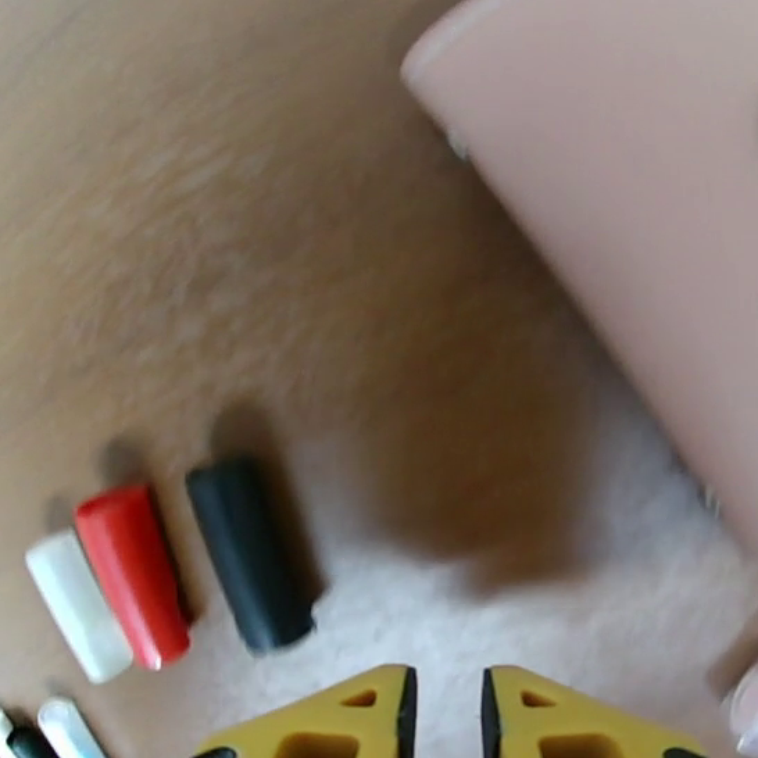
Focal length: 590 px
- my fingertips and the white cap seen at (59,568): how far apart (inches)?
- Around 4.0 in to the white cap seen at (59,568).
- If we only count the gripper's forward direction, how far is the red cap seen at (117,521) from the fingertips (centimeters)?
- The red cap seen at (117,521): 2.1 cm.
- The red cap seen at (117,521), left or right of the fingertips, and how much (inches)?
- Looks like 2.9 in left.
